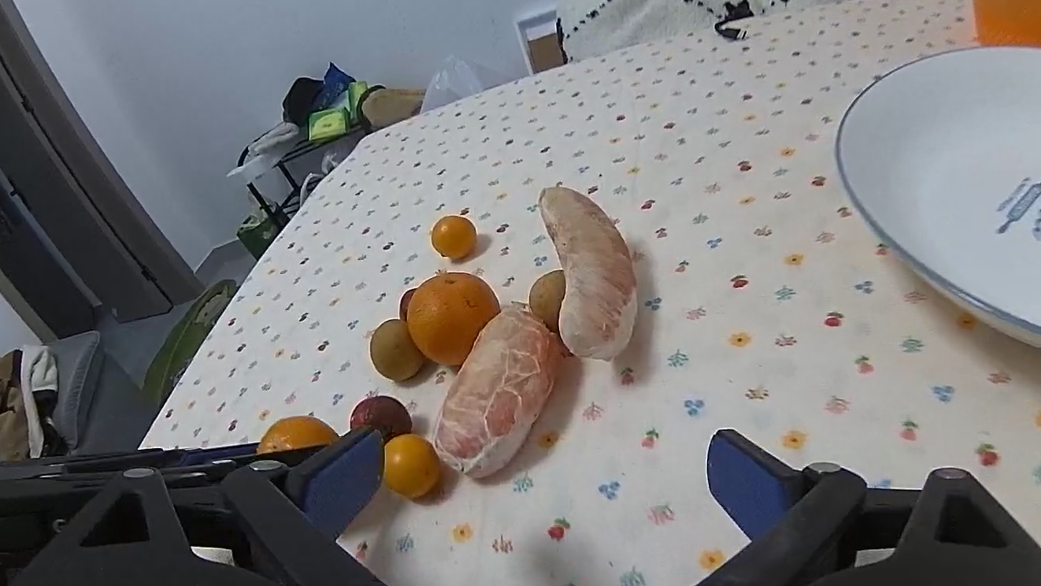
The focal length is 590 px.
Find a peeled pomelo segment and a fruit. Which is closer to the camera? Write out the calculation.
Peeled pomelo segment: at (597, 308), depth ≈ 21.8 cm
Fruit: at (448, 311), depth ≈ 24.9 cm
Depths: 21.8 < 24.9
Closer: peeled pomelo segment
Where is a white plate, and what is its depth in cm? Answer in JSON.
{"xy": [1004, 169], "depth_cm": 20.9}
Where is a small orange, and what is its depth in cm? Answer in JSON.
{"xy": [453, 237], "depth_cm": 32.9}
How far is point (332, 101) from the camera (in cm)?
183.0
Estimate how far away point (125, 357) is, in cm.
247.3
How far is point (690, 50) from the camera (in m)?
0.449
